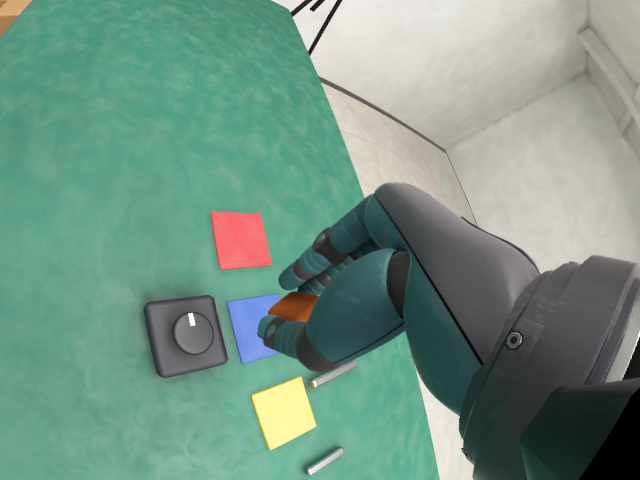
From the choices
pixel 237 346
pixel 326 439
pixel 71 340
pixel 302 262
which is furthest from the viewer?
pixel 326 439

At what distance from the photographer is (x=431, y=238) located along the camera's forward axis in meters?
0.076

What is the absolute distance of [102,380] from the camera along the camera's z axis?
0.808ft

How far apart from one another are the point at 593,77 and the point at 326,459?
5937 millimetres

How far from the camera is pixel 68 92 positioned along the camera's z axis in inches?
12.07

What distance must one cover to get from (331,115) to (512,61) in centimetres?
370.0

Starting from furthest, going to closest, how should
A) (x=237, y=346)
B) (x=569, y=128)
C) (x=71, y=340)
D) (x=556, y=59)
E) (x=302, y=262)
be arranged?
(x=569, y=128)
(x=556, y=59)
(x=237, y=346)
(x=71, y=340)
(x=302, y=262)

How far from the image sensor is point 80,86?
12.81 inches

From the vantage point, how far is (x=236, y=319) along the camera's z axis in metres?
0.405

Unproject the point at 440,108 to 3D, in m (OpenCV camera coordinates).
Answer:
(1.771, -1.933, 3.564)

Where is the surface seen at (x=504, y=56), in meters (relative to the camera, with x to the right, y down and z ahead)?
(2.378, -2.365, 2.526)

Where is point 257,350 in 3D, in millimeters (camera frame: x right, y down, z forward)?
(-97, 172, 407)

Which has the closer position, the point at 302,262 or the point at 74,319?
the point at 302,262

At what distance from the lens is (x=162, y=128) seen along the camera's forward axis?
429 millimetres

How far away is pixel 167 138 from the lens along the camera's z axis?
43.1 cm

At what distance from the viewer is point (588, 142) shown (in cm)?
292.2

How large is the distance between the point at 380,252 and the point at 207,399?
37.1 centimetres

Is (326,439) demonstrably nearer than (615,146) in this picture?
Yes

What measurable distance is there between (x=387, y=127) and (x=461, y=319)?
3.557 meters

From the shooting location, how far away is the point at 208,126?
502 millimetres

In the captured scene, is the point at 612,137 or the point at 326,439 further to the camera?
the point at 612,137

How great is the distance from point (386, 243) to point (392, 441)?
2.084 feet

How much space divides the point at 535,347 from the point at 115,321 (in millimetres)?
404
